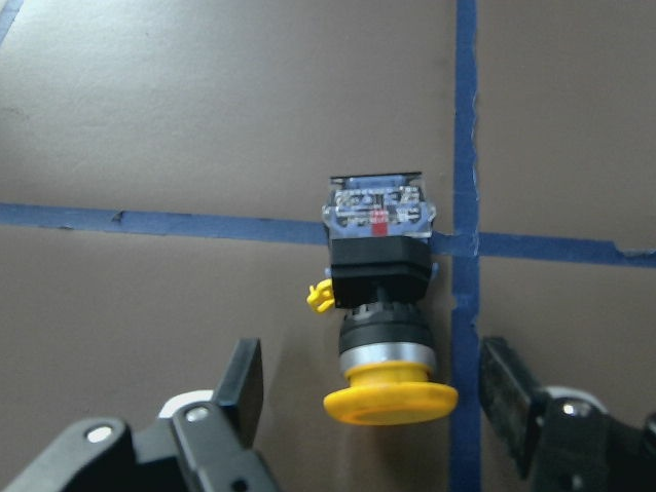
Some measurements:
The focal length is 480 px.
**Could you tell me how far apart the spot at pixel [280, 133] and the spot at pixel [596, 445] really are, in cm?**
16 cm

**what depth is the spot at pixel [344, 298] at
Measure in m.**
0.15 m

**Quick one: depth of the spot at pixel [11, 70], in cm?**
24 cm

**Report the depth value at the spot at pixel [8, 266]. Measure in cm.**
19 cm

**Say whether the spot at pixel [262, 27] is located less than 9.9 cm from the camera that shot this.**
no

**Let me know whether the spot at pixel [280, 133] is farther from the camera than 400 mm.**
no

